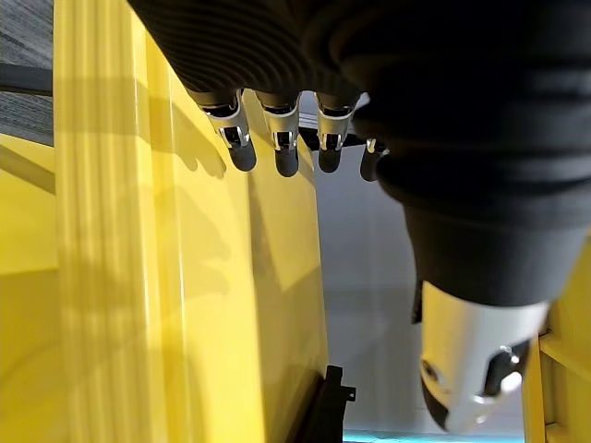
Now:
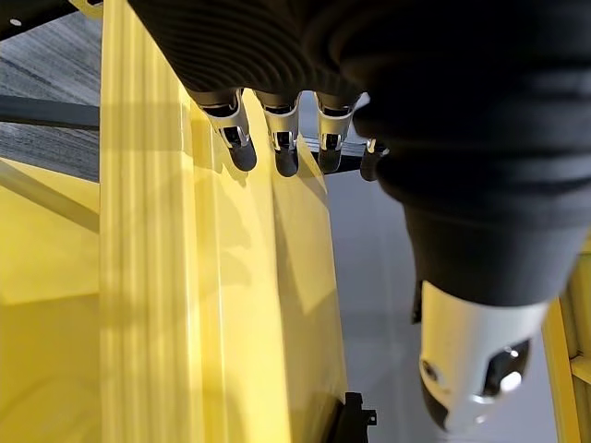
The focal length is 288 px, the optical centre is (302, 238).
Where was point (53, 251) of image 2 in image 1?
[30, 224]
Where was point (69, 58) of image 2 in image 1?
[43, 17]
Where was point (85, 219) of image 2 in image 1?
hidden
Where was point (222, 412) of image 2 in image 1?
[188, 387]
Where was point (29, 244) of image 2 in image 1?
[4, 216]
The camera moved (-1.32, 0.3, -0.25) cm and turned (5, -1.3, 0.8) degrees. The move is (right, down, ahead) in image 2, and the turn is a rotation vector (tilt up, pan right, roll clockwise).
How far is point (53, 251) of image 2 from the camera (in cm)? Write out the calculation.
Same point in image 1: (30, 224)
Lens distortion: small
Corrected for the turn = (30, 224) rotated by (-5, 1.3, -0.8) degrees = (42, 253)
Parallax in x = 42 − 53 = -11 px
Pixels from centre = 42 − 302 = -260 px
Depth = (focal length × move right − pixels from centre × move ahead) / parallax = (288 × (-1.32) − (-260) × (-0.25)) / (-11) = (-380.16 − 65) / (-11) = -445.16 / (-11) = 40.5 cm
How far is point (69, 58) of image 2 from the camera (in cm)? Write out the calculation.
Same point in image 1: (43, 17)
Lens distortion: small
Corrected for the turn = (43, 17) rotated by (-5, 1.3, -0.8) degrees = (66, 61)
Parallax in x = 66 − 69 = -3 px, too small to triangulate
Estimated depth ≈ 71.3 cm
